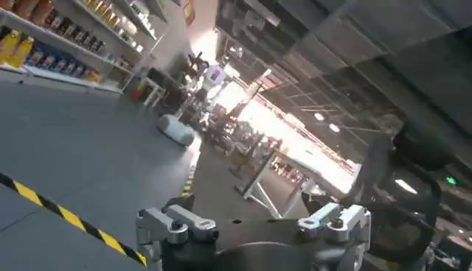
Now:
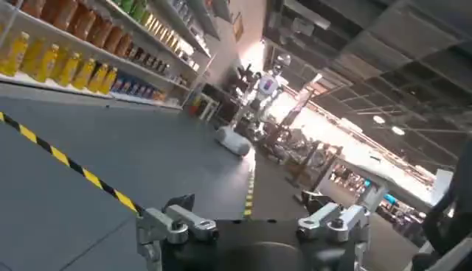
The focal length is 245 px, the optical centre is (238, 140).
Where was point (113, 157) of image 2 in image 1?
[19, 143]
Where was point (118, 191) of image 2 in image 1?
[18, 182]
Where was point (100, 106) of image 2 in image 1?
[10, 81]
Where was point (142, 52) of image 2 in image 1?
[70, 24]
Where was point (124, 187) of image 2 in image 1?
[29, 177]
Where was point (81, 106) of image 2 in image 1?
out of view
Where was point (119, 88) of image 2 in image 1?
[38, 63]
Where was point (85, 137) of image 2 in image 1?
out of view
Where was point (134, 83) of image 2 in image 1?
[60, 59]
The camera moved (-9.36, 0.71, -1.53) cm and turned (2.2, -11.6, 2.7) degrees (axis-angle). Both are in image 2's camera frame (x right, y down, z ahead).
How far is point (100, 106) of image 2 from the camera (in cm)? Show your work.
In image 1: (10, 81)
Lens distortion: small
With the camera's turn undone = (10, 81) rotated by (-2.2, 11.6, -2.7) degrees = (88, 107)
Disparity in x = 88 - 100 = -12 px
Pixels from centre = 88 - 238 = -150 px
Depth = (focal length · move right - pixels from centre · move ahead) / disparity = (245 · (-9.36) - (-150) · (-1.53)) / (-12) = (-2293.2 - 229.5) / (-12) = -2522.7 / (-12) = 210.2 cm
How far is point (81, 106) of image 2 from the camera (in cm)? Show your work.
In image 1: out of view, so can't triangulate
Estimated depth ≈ 182.3 cm
